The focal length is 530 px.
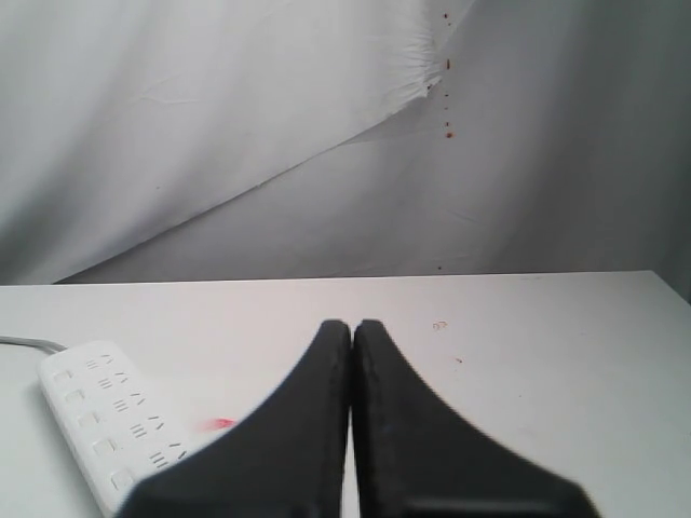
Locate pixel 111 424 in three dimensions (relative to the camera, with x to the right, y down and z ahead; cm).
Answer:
(-18.1, 14.7, 41.8)

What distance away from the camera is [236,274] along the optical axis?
952mm

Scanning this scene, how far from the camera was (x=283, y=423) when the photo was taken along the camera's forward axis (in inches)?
2.89

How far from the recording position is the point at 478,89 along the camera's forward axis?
77.0 centimetres

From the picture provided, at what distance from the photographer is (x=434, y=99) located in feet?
2.577

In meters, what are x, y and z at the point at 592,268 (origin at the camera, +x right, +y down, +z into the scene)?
(0.395, 0.051, 0.854)

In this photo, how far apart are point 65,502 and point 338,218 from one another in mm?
589

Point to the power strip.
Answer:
(103,416)

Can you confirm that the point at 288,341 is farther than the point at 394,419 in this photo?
Yes

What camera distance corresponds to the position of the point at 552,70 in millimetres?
742

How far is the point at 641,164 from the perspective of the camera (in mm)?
769

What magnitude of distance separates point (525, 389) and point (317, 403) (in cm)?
42.9

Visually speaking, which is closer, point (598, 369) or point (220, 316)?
point (598, 369)

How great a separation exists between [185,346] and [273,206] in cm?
37.1

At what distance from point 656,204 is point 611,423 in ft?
1.577

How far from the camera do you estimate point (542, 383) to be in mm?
470

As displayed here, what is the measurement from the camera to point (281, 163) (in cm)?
84.7

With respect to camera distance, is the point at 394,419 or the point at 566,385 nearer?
the point at 394,419
